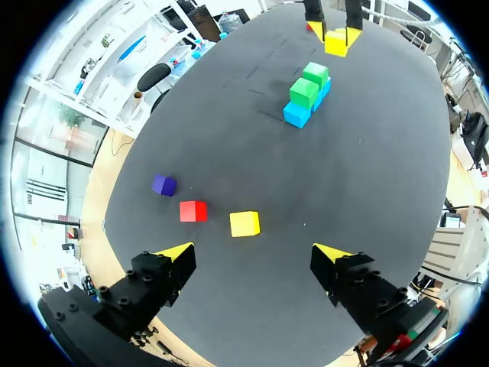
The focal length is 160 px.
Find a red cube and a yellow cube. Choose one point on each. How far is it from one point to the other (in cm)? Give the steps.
Red cube: at (193, 211), depth ~ 21.6 cm
Yellow cube: at (244, 224), depth ~ 19.2 cm
Offset in the image plane ~ 7.5 cm
Depth offset = 21.6 - 19.2 = 2.4 cm
Total distance = sqrt(offset in the image plane**2 + depth offset**2) = sqrt(7.5**2 + 2.4**2) = 7.9 cm
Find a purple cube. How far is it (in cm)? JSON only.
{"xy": [163, 184], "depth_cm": 24.2}
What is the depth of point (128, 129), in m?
1.071
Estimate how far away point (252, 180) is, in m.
0.231
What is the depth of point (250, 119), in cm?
25.1
